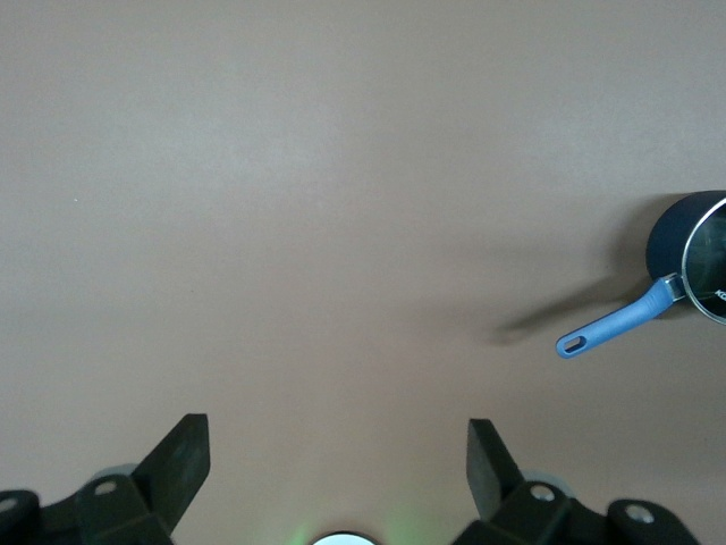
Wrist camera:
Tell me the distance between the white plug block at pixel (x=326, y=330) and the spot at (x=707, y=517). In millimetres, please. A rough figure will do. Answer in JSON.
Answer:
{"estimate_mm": null}
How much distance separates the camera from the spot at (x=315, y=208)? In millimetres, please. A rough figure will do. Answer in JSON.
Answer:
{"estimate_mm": 612}
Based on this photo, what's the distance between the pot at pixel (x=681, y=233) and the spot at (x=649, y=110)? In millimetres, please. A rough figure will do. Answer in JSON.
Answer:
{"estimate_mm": 172}
